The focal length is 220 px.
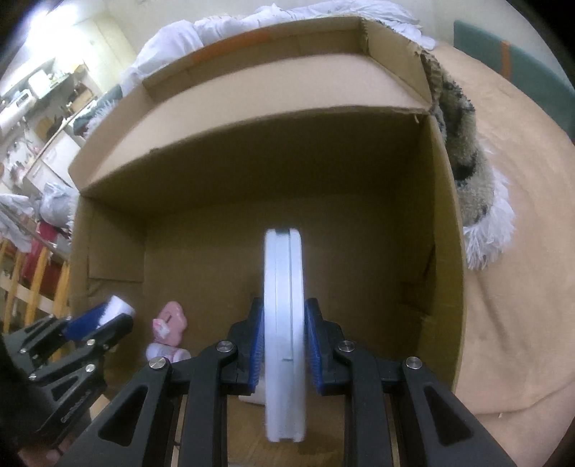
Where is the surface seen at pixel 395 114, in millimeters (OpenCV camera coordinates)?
(51, -63, 80)

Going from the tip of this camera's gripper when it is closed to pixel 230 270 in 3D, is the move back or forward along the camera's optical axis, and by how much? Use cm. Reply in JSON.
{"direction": "forward", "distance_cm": 6.9}

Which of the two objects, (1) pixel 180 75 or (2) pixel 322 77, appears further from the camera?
(1) pixel 180 75

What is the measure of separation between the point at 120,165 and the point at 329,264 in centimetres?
18.3

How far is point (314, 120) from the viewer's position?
0.092m

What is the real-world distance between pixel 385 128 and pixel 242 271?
0.159 metres

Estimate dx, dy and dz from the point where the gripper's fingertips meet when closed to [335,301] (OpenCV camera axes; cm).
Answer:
(3.8, 0.6, 4.2)

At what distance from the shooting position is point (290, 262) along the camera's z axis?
0.115 m

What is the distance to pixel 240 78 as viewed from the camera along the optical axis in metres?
0.152

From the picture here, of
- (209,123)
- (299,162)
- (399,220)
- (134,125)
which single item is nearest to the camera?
(209,123)

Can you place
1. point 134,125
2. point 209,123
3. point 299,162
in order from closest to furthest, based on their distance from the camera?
point 209,123, point 299,162, point 134,125

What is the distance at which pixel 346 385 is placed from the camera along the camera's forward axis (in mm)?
62

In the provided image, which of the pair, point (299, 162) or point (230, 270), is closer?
point (299, 162)

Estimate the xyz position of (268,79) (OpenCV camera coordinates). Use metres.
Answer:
(-0.013, -0.128, 0.131)

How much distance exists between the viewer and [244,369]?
0.068m

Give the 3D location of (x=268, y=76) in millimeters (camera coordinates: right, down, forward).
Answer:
(-14, -136, 135)

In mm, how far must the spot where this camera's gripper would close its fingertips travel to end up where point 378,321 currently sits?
82

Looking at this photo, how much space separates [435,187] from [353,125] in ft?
0.164

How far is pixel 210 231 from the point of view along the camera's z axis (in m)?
0.210

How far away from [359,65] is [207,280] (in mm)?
233

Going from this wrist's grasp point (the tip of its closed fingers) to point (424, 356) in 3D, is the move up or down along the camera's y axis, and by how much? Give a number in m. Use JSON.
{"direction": "down", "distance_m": 0.025}

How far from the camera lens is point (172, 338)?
7.50 inches

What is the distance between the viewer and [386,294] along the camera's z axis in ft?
0.530

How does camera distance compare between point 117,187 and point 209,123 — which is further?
point 117,187

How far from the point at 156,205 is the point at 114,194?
5.0 cm

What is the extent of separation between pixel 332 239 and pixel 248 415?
0.177 meters

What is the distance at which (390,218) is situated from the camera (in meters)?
0.168
